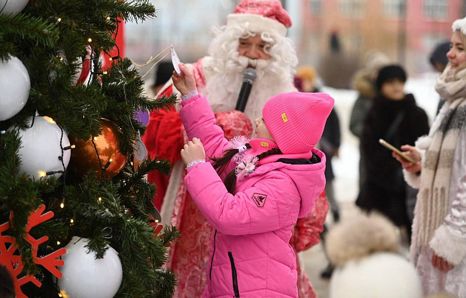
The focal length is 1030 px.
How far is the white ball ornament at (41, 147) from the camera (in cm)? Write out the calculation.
Edges: (38, 115), (38, 179)
Real size: about 17.4 cm
Size in pixels = 179 - 115 = 64 px
Distance = focal length * real size / size in pixels = 1030 * 17.4 / 64 = 280.0 cm
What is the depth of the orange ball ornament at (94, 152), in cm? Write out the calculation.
Edges: (105, 119), (106, 178)
Real size: about 17.9 cm
Size in pixels = sqrt((106 - 105)^2 + (178 - 119)^2) = 59 px
Distance = focal length * real size / size in pixels = 1030 * 17.9 / 59 = 312.5 cm
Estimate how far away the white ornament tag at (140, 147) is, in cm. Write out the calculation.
Edges: (139, 131), (139, 162)
Real size: about 10.0 cm
Size in pixels = 162 - 131 = 31 px
Distance = focal length * real size / size in pixels = 1030 * 10.0 / 31 = 332.3 cm
